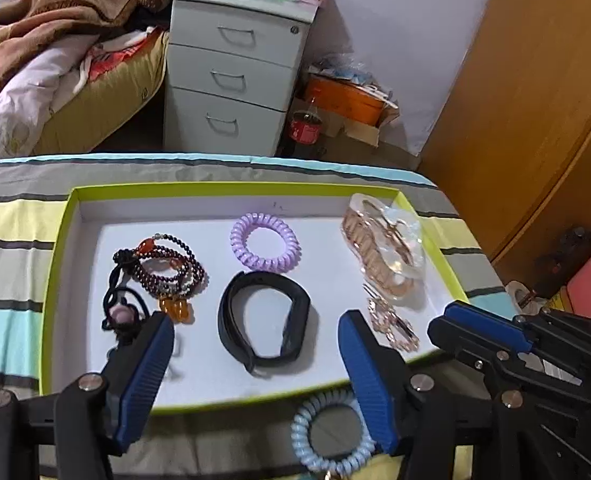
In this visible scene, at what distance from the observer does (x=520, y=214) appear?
651mm

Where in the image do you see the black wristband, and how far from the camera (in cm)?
(263,321), 20.6 cm

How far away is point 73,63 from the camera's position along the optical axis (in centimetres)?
55.2

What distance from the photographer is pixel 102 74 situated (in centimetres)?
62.7

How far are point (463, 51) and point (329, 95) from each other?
2.114 ft

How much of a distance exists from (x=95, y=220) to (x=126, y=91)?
0.688m

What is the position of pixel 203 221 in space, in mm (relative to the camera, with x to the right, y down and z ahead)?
(-71, -14, 248)

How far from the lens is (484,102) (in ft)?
2.937

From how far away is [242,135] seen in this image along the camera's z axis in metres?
0.993

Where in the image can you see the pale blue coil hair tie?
(334, 436)

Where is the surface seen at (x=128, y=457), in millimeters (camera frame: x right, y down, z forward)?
(-82, 115, 128)

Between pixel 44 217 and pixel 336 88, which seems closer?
pixel 44 217

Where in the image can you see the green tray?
(63, 240)

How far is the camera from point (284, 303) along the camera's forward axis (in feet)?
0.723

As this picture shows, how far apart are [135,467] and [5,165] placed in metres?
0.296

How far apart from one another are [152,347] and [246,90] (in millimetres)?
923

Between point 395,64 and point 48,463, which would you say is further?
point 395,64

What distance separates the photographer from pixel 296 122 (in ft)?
3.425

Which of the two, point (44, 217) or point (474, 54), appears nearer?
point (44, 217)

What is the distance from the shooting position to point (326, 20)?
1081 millimetres
